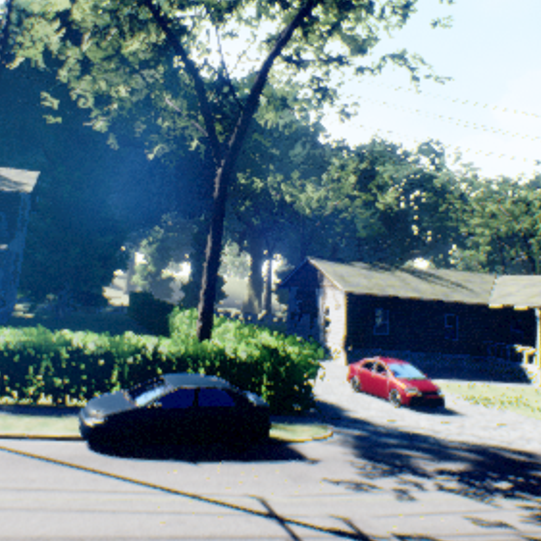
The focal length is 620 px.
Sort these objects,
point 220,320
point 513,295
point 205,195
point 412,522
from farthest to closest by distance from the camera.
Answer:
1. point 205,195
2. point 513,295
3. point 220,320
4. point 412,522

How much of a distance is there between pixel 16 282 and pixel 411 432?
31.9 meters

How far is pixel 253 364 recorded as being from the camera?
71.5ft

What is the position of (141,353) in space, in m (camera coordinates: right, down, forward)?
(-4.27, 2.56, 20.71)

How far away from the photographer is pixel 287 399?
22.3 metres

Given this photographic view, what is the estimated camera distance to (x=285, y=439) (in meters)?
18.4

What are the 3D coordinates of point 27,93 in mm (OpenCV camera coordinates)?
(-23490, -17085, 55963)

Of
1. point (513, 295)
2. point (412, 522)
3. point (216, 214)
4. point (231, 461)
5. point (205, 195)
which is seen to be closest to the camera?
point (412, 522)

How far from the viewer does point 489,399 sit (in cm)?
3077

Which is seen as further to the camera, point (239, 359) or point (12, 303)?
point (12, 303)

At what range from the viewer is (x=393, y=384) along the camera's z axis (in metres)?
26.5

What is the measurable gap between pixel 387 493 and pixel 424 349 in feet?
92.0

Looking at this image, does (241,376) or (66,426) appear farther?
(241,376)

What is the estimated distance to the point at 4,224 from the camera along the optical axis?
36708 millimetres

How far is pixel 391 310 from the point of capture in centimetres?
4122

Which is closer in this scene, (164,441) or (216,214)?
(164,441)

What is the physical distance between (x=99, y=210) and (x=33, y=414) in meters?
40.0

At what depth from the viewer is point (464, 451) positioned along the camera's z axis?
19.7 meters

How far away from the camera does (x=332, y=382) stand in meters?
31.9

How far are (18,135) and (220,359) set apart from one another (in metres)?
43.1

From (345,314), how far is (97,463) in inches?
1058

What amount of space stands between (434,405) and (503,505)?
1113cm

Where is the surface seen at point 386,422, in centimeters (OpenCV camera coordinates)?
(388, 499, 2291)
